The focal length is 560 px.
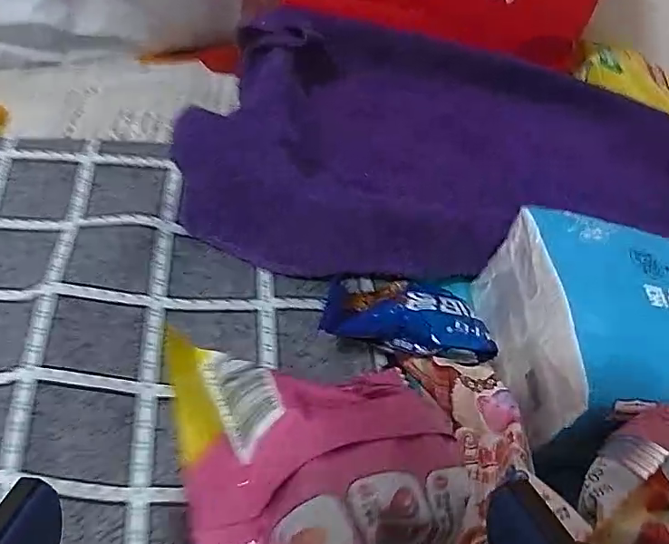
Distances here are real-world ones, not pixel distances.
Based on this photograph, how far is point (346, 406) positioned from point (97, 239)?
147mm

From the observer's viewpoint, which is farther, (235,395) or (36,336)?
(36,336)

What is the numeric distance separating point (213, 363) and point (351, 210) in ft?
0.301

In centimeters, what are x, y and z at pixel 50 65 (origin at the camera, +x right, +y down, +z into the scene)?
(-18.6, -14.5, 32.4)

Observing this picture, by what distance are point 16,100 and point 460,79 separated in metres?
0.295

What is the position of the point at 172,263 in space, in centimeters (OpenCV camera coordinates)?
(-6.5, -0.4, 22.0)

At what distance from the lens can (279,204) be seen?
20.8cm

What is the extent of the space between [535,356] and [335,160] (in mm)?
145

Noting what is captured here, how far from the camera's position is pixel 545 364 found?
0.176m

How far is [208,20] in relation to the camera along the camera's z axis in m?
0.349

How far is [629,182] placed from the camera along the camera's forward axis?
349 millimetres

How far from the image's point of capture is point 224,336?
7.93 inches

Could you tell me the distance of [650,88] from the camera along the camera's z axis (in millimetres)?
417

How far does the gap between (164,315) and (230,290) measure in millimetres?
29

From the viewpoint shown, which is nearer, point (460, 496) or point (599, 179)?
point (460, 496)

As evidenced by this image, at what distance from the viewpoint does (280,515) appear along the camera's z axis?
0.329 feet

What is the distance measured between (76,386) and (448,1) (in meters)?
0.339

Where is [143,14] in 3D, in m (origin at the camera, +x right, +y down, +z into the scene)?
(-0.117, -0.170, 0.317)

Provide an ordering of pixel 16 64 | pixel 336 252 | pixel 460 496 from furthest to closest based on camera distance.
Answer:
1. pixel 16 64
2. pixel 336 252
3. pixel 460 496

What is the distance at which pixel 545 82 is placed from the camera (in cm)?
38.2

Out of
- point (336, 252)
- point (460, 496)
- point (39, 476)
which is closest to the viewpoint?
point (460, 496)

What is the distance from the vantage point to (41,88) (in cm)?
30.3

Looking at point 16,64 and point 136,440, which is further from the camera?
point 16,64
